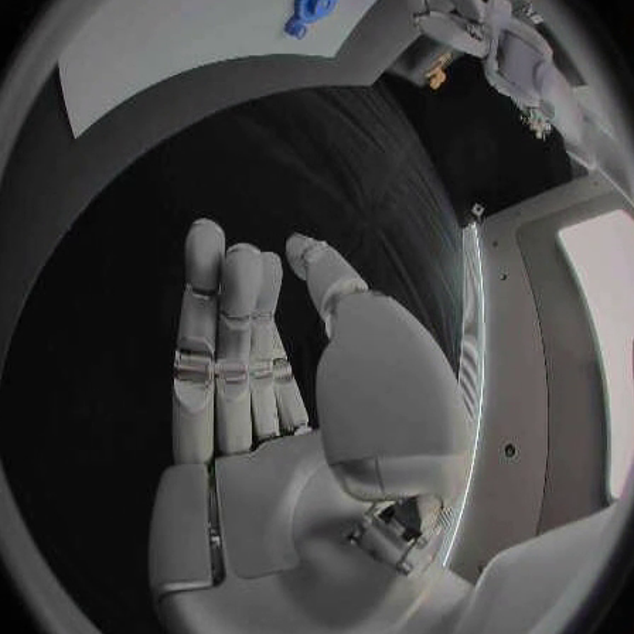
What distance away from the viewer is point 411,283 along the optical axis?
3.610 feet

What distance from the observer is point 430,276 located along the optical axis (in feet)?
4.366

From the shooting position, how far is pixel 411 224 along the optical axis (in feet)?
3.945

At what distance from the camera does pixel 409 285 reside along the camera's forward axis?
1.089 meters

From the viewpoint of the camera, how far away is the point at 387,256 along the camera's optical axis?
95.9 centimetres

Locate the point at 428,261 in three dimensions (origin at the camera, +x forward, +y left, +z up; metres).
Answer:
(1.332, -0.877, 0.355)

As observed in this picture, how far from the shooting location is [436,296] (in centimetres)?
136.8

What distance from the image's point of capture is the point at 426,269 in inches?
50.77

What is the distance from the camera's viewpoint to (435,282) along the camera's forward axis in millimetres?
1377

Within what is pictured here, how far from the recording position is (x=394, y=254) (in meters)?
1.008

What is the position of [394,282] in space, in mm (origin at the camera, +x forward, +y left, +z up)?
(978, -419, 151)
